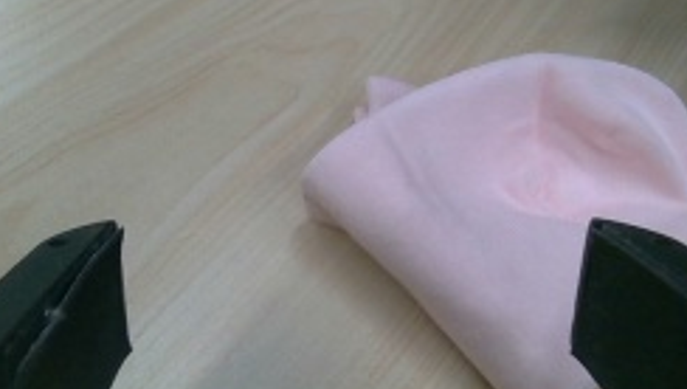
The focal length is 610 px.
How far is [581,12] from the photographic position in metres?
0.247

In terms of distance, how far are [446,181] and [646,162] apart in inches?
2.25

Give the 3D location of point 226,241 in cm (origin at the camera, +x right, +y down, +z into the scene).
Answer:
(-3.2, 1.3, 16.6)

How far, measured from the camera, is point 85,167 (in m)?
0.170

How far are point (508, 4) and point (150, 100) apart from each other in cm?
14.1

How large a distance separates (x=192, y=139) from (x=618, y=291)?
130 mm

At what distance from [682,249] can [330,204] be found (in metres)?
0.084

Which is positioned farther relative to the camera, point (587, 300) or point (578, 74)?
point (578, 74)

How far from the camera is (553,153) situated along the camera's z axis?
0.179 m

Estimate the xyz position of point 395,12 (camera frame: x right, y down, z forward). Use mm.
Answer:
(18, -66, 228)

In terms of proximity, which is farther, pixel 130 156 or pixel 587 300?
pixel 130 156

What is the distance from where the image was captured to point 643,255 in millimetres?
85

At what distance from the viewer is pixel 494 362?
14.3cm

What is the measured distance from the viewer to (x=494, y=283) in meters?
0.144

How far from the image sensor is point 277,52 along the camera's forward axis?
0.208m

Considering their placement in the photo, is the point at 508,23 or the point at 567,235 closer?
the point at 567,235

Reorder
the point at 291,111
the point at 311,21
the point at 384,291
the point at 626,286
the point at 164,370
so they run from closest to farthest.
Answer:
the point at 626,286
the point at 164,370
the point at 384,291
the point at 291,111
the point at 311,21

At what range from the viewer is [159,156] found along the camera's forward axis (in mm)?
177

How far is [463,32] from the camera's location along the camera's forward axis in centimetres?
22.9

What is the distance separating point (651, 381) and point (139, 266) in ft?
0.396

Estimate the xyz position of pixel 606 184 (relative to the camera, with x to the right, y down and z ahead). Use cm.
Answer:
(7.2, -0.3, 17.5)

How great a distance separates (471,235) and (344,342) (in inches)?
1.65

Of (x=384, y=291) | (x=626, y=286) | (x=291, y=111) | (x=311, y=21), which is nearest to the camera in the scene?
(x=626, y=286)
